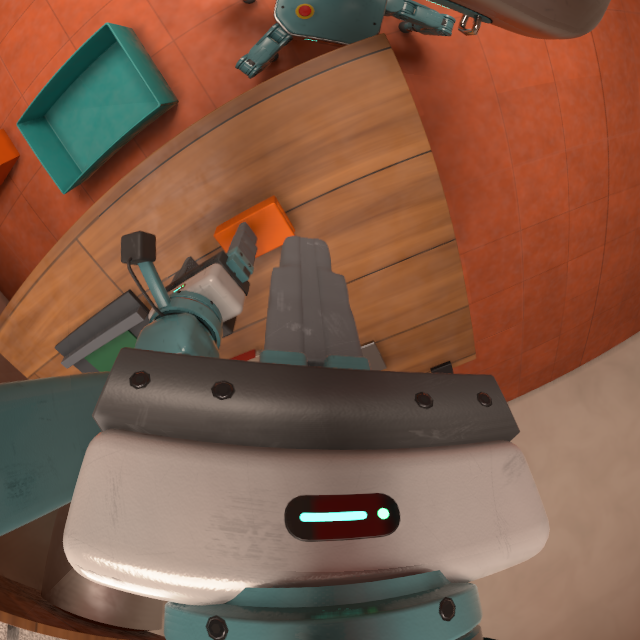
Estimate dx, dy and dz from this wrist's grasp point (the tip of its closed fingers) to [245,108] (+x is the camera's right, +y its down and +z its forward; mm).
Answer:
(-76, -213, 152)

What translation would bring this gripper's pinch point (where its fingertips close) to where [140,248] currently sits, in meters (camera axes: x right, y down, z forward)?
(-0.132, -0.029, 0.069)

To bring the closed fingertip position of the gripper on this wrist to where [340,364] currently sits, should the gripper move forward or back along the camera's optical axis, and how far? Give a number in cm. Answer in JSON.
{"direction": "back", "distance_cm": 6.8}

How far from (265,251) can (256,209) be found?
2.30 inches

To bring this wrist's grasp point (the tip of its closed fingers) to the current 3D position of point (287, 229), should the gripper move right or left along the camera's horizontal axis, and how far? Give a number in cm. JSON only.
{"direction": "left", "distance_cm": 3.2}

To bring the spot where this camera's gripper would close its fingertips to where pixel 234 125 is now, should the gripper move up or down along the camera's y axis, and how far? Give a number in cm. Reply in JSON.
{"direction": "up", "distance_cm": 19.8}

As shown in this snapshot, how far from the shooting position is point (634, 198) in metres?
1.128

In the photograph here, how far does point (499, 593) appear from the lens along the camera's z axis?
4.351 ft

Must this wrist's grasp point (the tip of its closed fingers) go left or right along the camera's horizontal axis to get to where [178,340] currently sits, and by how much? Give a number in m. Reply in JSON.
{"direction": "left", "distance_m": 0.098}

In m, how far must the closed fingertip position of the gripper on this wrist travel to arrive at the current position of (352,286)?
0.333

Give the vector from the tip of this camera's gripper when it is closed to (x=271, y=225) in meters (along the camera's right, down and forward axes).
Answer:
(-0.051, -0.089, 0.229)

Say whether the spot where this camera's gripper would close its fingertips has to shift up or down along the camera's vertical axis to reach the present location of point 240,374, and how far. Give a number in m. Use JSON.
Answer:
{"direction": "down", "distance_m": 0.038}

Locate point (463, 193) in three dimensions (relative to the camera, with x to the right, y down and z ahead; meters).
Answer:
(0.598, -0.527, 1.174)

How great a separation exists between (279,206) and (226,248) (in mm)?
87

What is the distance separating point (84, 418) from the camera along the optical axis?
4.63 inches

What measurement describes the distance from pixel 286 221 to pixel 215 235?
9.1 centimetres

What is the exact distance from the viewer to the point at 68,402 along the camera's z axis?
0.111m

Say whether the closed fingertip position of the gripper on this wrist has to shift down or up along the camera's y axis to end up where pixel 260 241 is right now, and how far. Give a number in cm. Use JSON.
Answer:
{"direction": "up", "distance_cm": 7.2}

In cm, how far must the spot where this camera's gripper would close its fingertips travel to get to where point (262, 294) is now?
33.4

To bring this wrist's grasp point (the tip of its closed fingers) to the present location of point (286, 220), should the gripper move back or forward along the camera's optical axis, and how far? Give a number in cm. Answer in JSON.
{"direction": "forward", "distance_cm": 23.2}
